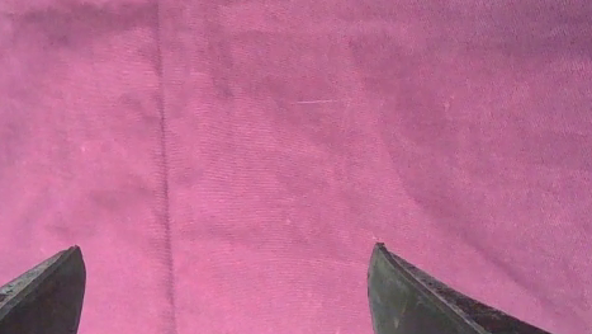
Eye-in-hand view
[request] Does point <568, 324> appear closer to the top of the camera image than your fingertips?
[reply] No.
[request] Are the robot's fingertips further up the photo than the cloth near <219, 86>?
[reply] No.
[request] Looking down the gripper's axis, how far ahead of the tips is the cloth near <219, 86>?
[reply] It's 10.8 cm.
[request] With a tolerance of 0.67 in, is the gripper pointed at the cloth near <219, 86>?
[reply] No.
